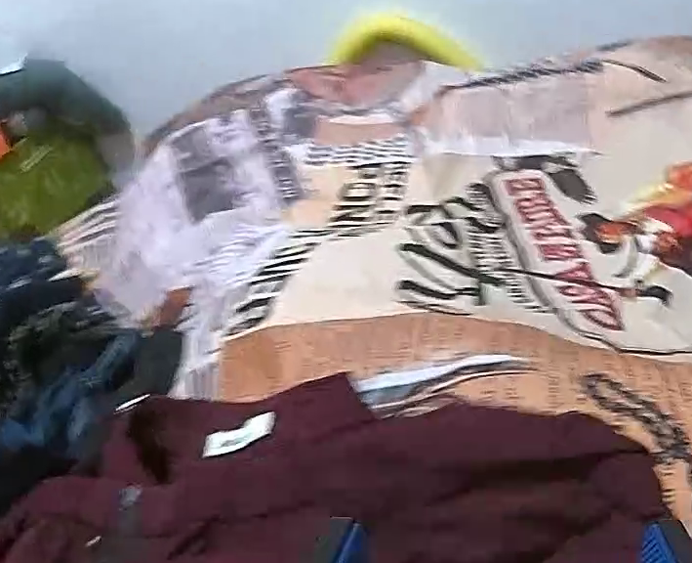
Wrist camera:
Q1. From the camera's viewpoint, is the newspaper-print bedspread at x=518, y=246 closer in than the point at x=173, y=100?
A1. Yes.

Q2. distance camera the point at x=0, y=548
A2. Approximately 30.7 cm.

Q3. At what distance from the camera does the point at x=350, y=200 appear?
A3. Approximately 65.2 cm.

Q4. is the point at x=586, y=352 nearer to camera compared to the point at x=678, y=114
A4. Yes.

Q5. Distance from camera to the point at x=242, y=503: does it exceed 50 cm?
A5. No.

